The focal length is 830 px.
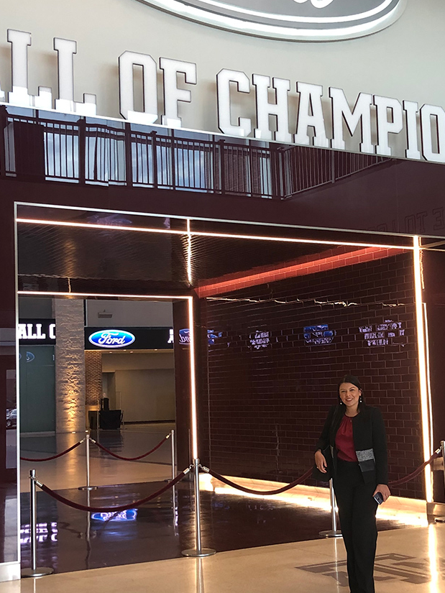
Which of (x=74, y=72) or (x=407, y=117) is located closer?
(x=74, y=72)

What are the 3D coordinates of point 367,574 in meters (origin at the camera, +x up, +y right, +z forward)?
(-1.96, 1.02, 5.78)

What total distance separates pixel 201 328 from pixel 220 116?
4426mm

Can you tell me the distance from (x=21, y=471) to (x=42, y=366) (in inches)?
80.6

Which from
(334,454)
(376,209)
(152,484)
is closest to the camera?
(334,454)

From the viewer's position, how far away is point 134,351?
42.7 feet

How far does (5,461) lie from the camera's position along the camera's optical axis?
6753 millimetres

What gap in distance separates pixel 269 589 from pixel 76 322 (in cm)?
676

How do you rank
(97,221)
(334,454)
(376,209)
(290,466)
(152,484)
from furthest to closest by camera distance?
1. (152,484)
2. (290,466)
3. (376,209)
4. (97,221)
5. (334,454)

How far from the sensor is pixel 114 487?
1250 cm

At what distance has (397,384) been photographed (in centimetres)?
994

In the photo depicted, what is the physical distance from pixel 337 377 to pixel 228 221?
3288 mm

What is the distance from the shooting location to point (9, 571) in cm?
664

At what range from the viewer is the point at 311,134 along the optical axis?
367 inches

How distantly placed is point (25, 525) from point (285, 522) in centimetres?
299

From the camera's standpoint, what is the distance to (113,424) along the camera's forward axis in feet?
50.3

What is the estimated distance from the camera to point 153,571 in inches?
271

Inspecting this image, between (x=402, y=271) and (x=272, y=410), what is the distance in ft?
8.81

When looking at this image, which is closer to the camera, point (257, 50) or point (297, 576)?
point (297, 576)

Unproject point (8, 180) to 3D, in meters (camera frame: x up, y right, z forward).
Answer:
(0.99, -1.83, 7.04)

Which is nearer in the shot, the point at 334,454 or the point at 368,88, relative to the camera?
the point at 334,454

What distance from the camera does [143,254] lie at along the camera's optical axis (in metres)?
9.61

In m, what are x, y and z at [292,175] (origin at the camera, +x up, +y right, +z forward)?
(1.26, 0.73, 8.66)
